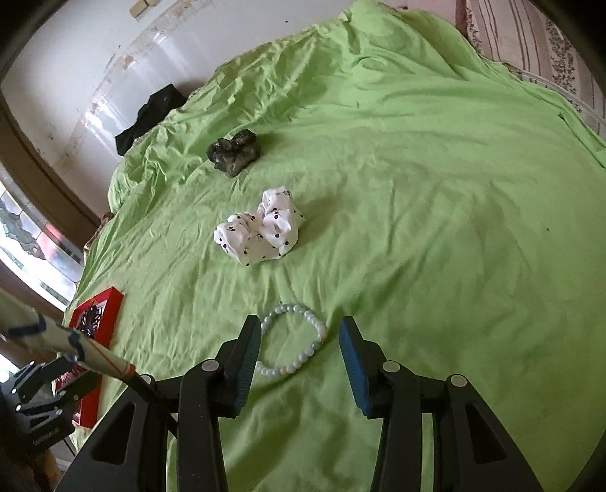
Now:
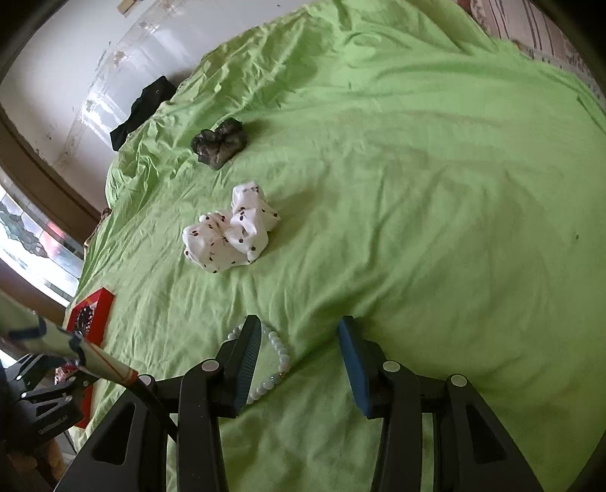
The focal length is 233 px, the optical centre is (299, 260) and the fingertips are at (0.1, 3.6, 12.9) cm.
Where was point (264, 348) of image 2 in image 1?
[299, 325]
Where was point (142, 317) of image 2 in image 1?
[163, 310]
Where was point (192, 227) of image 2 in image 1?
[227, 224]
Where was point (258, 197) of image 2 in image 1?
[289, 200]
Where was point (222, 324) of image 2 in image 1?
[257, 310]
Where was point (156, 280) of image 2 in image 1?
[179, 276]
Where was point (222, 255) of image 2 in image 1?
[255, 249]
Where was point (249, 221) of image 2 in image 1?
[284, 219]
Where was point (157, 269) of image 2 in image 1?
[176, 266]
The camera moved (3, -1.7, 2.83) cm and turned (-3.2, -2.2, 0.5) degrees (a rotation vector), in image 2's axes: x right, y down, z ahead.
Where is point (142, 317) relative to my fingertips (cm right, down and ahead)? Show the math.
In image 1: (163, 310)
Lens distortion: too large to triangulate
Estimated depth ~ 22.4 cm
Right of the camera ~ -18.7 cm
Down from the camera ~ 6.7 cm
From the fingertips = (right, down, depth) - fingertips = (-18.7, 6.7, 22.4) - (0.1, 3.6, 12.9) = (-18.8, 3.1, 9.5) cm
Is that point where the fingertips would close? no
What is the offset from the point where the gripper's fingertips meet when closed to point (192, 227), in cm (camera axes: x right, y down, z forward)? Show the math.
In image 1: (227, 224)
Lens distortion: too large to triangulate
Estimated depth ~ 17.8 cm
Right of the camera ~ -8.9 cm
Down from the camera ~ -2.8 cm
From the fingertips = (right, down, depth) - fingertips = (-8.9, -2.8, 17.8) - (0.1, 3.6, 12.9) = (-9.0, -6.4, 4.9) cm
Is that point where the fingertips would close? no
